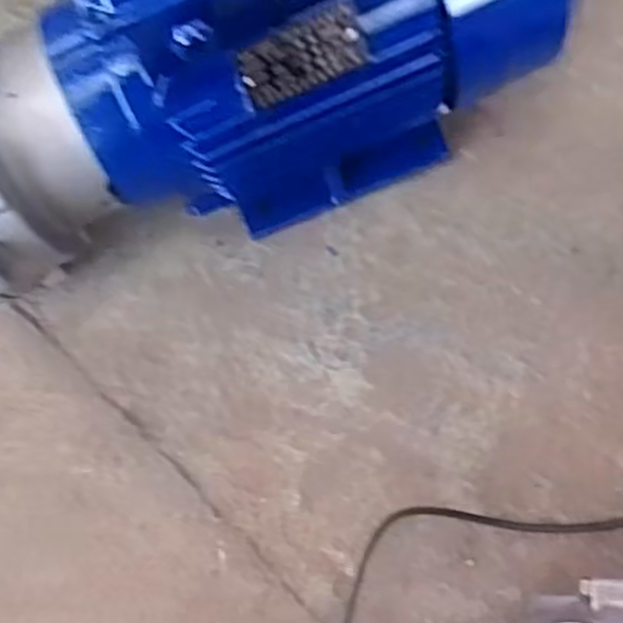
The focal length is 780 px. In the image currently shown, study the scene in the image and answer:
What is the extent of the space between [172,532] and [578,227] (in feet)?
1.403

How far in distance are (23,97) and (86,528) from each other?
335 mm

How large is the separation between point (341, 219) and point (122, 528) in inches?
12.72

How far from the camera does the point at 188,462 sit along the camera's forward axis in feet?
2.147

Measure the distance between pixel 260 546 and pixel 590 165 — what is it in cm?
42.5

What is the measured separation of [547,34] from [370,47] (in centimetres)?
12.3

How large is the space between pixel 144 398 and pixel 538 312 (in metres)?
0.342

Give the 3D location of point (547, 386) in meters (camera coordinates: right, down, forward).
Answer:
(0.195, 0.065, 0.635)

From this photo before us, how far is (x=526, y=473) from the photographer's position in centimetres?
62.3

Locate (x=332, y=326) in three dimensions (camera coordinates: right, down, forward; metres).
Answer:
(0.018, 0.017, 0.666)

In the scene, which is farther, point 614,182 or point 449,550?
point 614,182

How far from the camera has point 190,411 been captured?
664mm

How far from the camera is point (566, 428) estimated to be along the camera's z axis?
2.055ft

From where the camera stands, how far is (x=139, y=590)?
62.8cm

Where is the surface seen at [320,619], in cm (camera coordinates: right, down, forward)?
(0.7, 25.8, 61.3)

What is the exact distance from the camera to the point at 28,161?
0.574 metres

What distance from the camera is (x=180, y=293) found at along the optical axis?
0.687 meters

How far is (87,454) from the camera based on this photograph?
2.175 ft

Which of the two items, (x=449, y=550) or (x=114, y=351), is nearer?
(x=449, y=550)

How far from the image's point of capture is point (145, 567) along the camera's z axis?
2.077 ft
